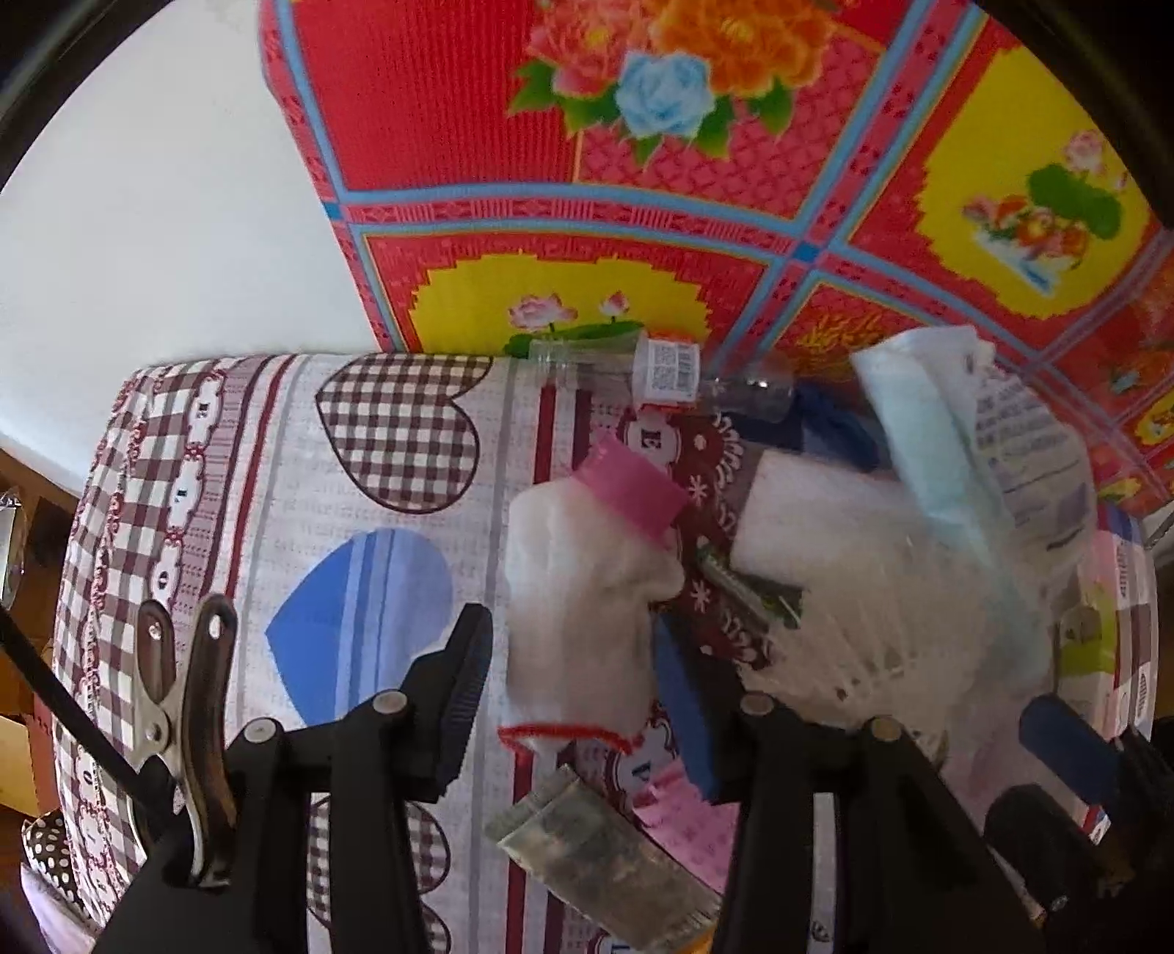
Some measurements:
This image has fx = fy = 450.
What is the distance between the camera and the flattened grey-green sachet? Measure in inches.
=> around 4.3 inches
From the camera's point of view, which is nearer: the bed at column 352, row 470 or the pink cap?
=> the pink cap
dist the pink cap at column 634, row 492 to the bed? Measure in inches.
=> around 4.0 inches
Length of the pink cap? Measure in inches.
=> around 1.2 inches
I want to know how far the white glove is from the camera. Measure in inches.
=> around 4.3 inches
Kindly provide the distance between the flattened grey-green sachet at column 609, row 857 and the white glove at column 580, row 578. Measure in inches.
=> around 3.7 inches
